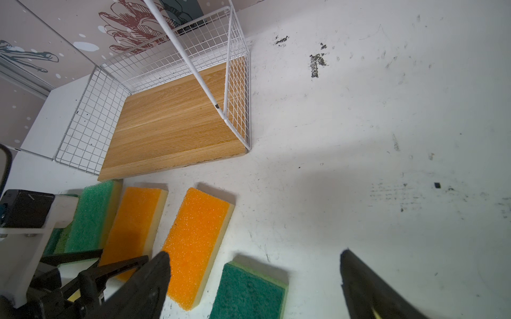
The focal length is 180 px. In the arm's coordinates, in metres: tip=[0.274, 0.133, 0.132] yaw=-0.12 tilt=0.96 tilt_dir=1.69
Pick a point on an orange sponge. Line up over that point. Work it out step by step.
Orange sponge: pixel (197, 230)
Going straight down, the gripper lands at: (287, 254)
Gap right in the picture ≈ -0.109 m
Gap up in the picture ≈ 0.024 m
Picture right, in the arm's axes = (cos(yaw), sin(yaw)) = (cos(-0.12), sin(-0.12)) = (0.993, -0.120)
Picture up, in the arm's axes = (-sin(yaw), cos(yaw)) = (0.120, 0.993)
Move = gap right · picture right + gap up · picture up = -0.109 · (0.993, -0.120) + 0.024 · (0.120, 0.993) = (-0.105, 0.037) m
New position = tip + move = (0.274, 0.133) + (-0.105, 0.037) = (0.169, 0.170) m
Distance to move = √((-0.105)² + 0.037²) = 0.111 m
Lined up before the move (within 0.02 m)? 0.111 ≥ 0.02, so no
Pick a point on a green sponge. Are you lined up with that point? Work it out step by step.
Green sponge: pixel (251, 295)
Going straight down, the gripper lands at: (287, 254)
Gap right in the picture ≈ -0.037 m
Gap up in the picture ≈ -0.035 m
Picture right, in the arm's axes = (cos(yaw), sin(yaw)) = (cos(-0.12), sin(-0.12)) = (0.993, -0.120)
Picture up, in the arm's axes = (-sin(yaw), cos(yaw)) = (0.120, 0.993)
Move = gap right · picture right + gap up · picture up = -0.037 · (0.993, -0.120) + (-0.035) · (0.120, 0.993) = (-0.041, -0.030) m
New position = tip + move = (0.274, 0.133) + (-0.041, -0.030) = (0.233, 0.103) m
Distance to move = √((-0.041)² + (-0.030)²) = 0.051 m
Lined up (within 0.02 m)? 0.051 ≥ 0.02, so no
